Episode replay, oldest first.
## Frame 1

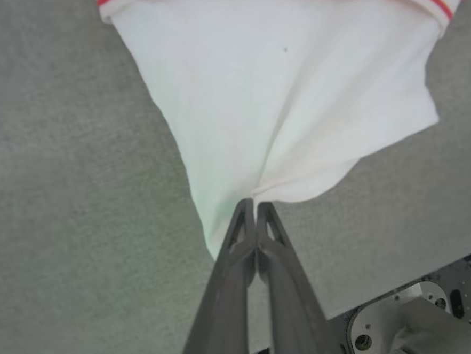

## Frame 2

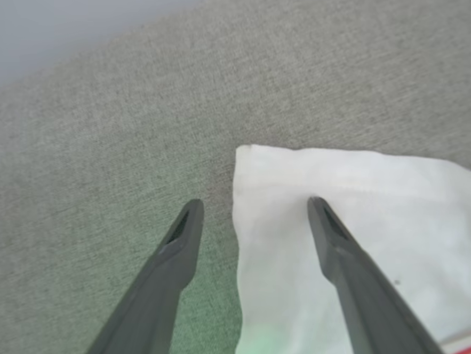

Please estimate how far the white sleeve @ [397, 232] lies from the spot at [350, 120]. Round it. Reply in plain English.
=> The Euclidean distance from the white sleeve @ [397, 232] to the spot at [350, 120] measures 2 in.
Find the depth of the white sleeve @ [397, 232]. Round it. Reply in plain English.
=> Relative to the camera, the white sleeve @ [397, 232] sits at a depth of 4 in.
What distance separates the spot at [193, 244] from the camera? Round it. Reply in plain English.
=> The estimated depth of the spot at [193, 244] from the camera is 3 in.
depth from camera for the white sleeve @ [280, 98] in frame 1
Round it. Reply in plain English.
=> Relative to the camera, the white sleeve @ [280, 98] in frame 1 sits at a depth of 5 in.
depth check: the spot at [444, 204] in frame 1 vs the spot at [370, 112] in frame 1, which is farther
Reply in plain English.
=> Ranking the spot at [444, 204] in frame 1 and the spot at [370, 112] in frame 1 by depth, the farther comes out as the spot at [444, 204] in frame 1.
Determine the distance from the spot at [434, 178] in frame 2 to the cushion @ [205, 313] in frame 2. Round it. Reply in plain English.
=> The spot at [434, 178] in frame 2 and the cushion @ [205, 313] in frame 2 sit about 5 in from each other.
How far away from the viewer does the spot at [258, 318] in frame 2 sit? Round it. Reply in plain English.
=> The camera is separated from the spot at [258, 318] in frame 2 by 4 in.
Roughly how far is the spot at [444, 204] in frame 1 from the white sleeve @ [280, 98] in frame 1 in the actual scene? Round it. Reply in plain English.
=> The white sleeve @ [280, 98] in frame 1 lies at a distance from the spot at [444, 204] in frame 1 of about 5 in.
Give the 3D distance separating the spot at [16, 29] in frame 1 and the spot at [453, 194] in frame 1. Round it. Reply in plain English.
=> The straight-line distance between the spot at [16, 29] in frame 1 and the spot at [453, 194] in frame 1 is 10 in.
